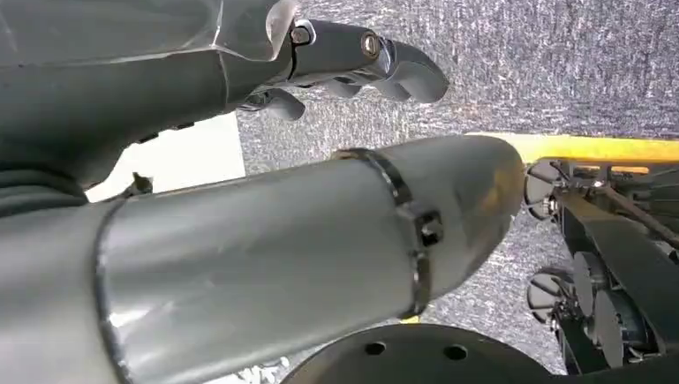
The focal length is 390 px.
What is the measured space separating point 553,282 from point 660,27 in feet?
1.143

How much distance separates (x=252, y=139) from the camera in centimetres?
97.1

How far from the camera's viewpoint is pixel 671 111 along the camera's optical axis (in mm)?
433

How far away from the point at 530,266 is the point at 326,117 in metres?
0.466

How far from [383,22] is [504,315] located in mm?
540

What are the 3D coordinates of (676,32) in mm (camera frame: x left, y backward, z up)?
(-373, -417, 177)

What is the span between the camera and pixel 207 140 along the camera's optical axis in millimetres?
997

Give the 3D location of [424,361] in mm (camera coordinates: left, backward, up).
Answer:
(-31, -138, -61)

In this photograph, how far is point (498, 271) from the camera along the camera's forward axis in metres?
0.632

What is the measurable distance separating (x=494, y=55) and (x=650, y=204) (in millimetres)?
275

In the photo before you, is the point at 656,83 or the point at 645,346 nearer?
the point at 645,346

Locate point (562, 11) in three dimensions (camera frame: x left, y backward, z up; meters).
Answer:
(-0.285, -0.483, 0.231)

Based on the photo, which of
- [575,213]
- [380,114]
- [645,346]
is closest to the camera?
[645,346]

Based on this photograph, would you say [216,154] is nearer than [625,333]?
No

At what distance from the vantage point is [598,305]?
27.6 centimetres

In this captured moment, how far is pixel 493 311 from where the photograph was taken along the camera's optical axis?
66.1cm

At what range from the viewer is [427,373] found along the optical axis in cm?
13.3

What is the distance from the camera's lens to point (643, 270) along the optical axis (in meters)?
0.263

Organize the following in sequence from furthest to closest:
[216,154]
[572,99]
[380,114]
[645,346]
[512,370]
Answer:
[216,154]
[380,114]
[572,99]
[645,346]
[512,370]

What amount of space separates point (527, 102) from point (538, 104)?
0.014 m

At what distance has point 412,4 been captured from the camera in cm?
60.9

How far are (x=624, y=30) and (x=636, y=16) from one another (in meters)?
0.017

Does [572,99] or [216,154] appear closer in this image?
[572,99]
